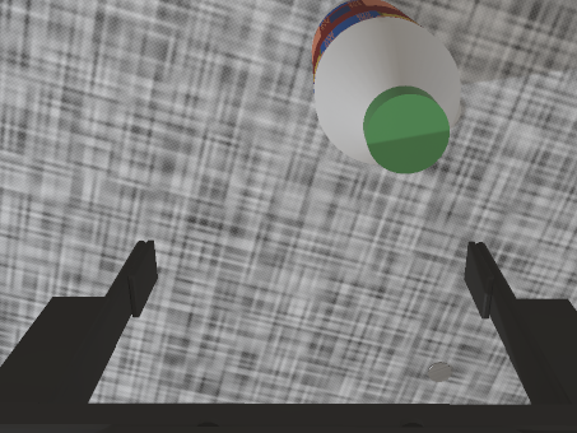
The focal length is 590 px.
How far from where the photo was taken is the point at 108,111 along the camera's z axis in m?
0.398

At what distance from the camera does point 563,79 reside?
38.0 centimetres

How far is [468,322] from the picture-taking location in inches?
18.28

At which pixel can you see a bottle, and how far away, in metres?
[373, 69], 0.231 metres

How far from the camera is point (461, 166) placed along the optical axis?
40.8 centimetres

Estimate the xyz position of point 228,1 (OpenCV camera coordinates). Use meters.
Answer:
(-0.037, -0.134, 0.365)

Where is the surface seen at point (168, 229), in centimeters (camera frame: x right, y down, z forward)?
(-8.6, 0.9, 43.5)

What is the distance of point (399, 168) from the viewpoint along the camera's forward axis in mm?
215

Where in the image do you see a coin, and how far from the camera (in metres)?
(440, 372), 0.483 metres

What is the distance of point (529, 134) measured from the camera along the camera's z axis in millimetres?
397

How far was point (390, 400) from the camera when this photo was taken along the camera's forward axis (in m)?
0.499

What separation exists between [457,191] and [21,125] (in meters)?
0.304

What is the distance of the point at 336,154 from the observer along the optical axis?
407 mm
